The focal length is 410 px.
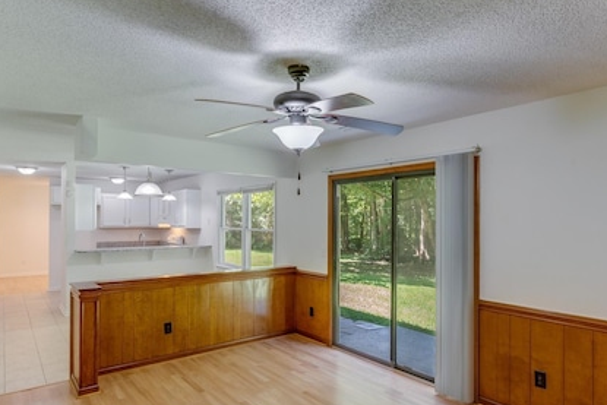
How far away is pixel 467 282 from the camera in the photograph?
3.33 m

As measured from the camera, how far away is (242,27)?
2.05 meters

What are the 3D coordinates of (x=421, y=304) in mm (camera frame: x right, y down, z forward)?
(1194, 1035, 3937)

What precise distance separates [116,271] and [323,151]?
3629mm

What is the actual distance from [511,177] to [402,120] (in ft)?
3.50

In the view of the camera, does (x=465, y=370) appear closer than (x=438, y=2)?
No

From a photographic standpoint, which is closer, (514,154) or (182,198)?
(514,154)

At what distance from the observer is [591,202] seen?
2744 millimetres

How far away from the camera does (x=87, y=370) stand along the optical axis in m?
3.45

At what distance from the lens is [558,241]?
2.90 meters

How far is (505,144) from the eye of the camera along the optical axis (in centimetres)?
329

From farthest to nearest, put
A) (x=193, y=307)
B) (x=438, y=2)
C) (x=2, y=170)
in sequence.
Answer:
(x=2, y=170) > (x=193, y=307) > (x=438, y=2)

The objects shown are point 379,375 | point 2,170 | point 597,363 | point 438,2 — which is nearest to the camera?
point 438,2

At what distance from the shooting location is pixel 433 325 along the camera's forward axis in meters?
3.81

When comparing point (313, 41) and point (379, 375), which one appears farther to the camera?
point (379, 375)

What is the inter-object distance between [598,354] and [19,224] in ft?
37.1

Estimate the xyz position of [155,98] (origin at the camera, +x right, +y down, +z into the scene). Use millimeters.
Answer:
(-1087, -751, 3184)

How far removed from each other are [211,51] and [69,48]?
2.48ft

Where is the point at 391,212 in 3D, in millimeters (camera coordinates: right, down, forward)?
(934, 125, 4257)

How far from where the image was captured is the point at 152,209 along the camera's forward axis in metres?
8.38

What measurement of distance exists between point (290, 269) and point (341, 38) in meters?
3.64

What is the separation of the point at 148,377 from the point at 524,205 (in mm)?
3679

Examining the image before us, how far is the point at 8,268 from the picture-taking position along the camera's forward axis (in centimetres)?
979
